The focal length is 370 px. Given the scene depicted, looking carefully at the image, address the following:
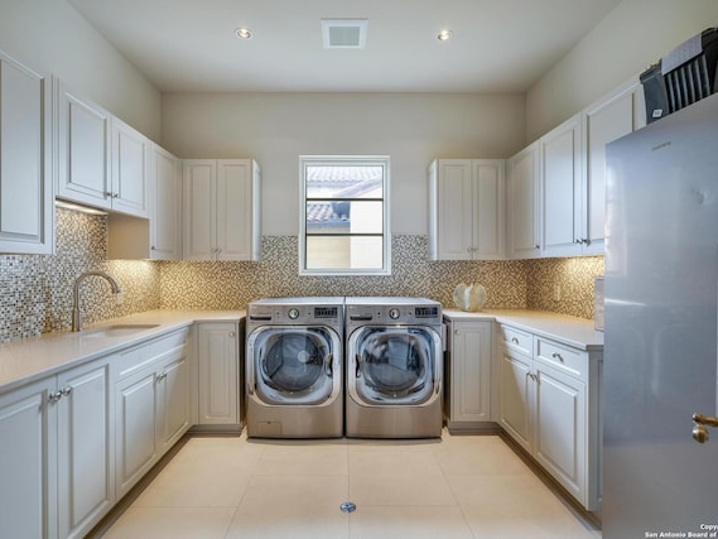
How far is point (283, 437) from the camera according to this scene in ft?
8.82

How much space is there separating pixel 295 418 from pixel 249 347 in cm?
62

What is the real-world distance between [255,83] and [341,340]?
2.28 metres

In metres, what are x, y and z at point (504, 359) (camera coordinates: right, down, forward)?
(1.04, 0.64, 2.69)

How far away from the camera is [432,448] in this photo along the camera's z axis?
103 inches

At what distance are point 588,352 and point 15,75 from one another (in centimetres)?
278

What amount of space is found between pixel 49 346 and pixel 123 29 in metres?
2.08

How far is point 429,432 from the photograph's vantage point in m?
2.72

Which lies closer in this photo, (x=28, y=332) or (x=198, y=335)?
(x=28, y=332)

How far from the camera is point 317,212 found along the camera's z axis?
3487 millimetres

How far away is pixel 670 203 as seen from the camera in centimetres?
112

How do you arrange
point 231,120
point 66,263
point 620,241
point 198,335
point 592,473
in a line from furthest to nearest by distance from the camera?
1. point 231,120
2. point 198,335
3. point 66,263
4. point 592,473
5. point 620,241

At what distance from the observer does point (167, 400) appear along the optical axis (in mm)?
2330

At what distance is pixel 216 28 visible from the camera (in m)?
2.41

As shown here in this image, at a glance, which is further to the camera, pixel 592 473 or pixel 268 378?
pixel 268 378

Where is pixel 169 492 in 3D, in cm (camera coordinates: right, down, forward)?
(-107, 126, 206)

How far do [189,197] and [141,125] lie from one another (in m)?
0.68

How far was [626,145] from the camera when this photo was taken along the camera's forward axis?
1.30 meters

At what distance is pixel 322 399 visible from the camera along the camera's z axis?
2701 mm

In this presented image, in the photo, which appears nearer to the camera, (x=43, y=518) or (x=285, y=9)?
(x=43, y=518)

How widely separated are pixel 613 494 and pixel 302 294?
8.23 ft

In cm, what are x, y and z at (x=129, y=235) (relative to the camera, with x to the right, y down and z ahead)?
(-164, -24, 260)

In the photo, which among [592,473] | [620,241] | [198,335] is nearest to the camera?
[620,241]
